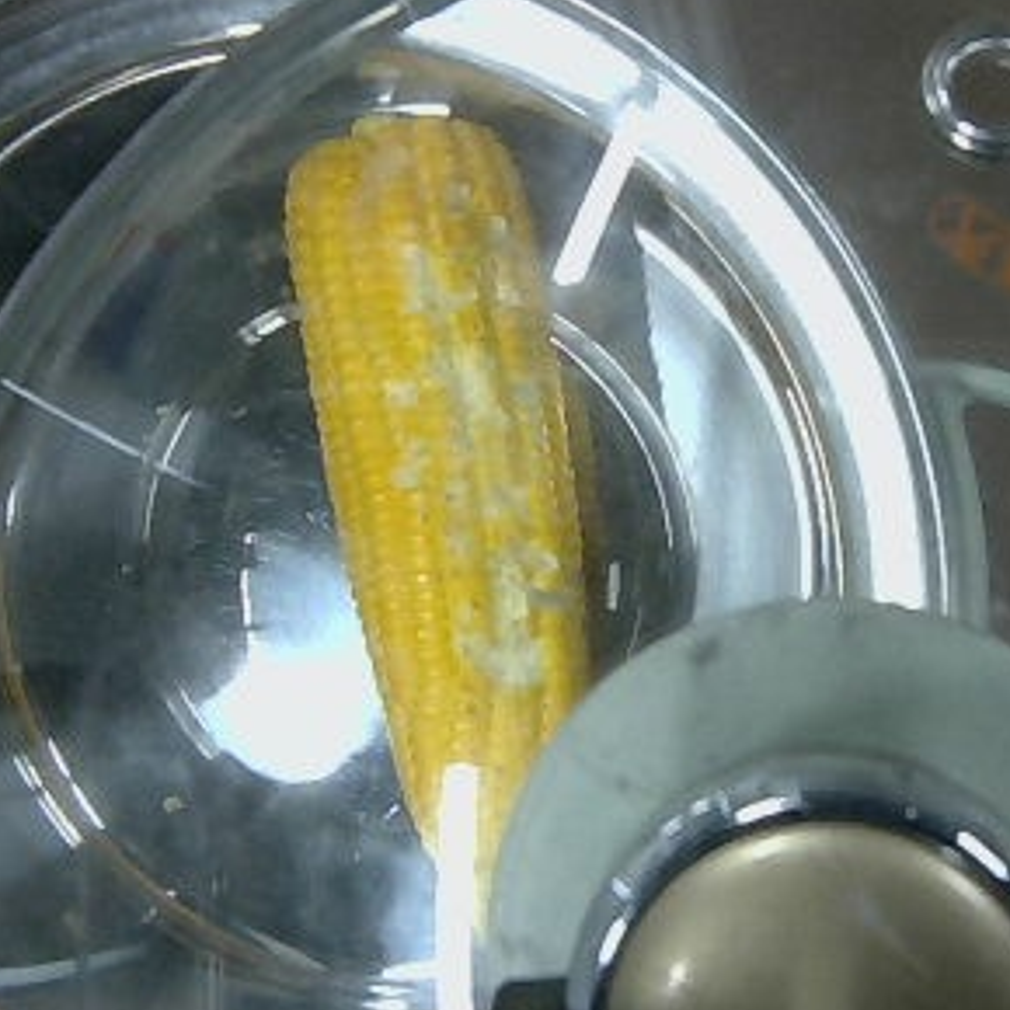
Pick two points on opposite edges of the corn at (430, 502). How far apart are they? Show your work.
Actual size ~ 4.2 cm
Edge pixels: (339, 520), (571, 476)
Size in the image = sqrt((571 - 339)**2 + (520 - 476)**2) = 236 px
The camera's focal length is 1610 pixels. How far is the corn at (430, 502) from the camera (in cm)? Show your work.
Depth = focal length * actual size / size in the image = 1610 * 4.2 / 236 = 28.7 cm
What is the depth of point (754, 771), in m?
0.145
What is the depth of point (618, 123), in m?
0.250
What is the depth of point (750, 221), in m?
0.257
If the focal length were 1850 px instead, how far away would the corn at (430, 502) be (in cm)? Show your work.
Depth = focal length * actual size / size in the image = 1850 * 4.2 / 236 = 32.9 cm
